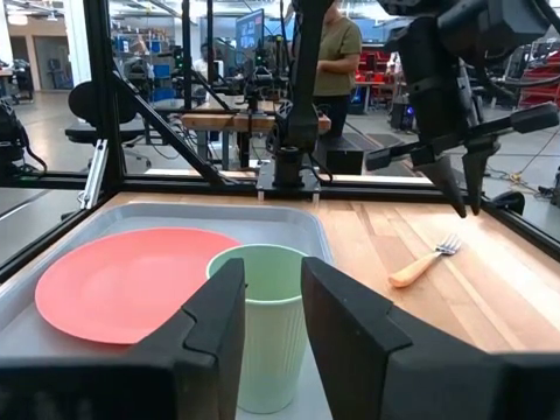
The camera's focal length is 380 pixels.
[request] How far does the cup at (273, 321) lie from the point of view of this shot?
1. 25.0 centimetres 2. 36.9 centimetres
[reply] 1
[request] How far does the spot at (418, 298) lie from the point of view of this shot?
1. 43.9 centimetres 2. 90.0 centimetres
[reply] 1
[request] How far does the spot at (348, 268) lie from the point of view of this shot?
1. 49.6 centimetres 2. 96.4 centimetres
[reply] 1
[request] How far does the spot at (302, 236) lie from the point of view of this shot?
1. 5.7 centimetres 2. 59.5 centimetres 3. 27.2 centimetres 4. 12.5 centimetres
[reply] 2
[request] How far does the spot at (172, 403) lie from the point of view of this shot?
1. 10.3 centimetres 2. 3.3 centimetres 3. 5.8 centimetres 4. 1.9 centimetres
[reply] 2
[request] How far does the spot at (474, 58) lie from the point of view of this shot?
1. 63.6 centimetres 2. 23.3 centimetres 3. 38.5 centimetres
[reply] 3
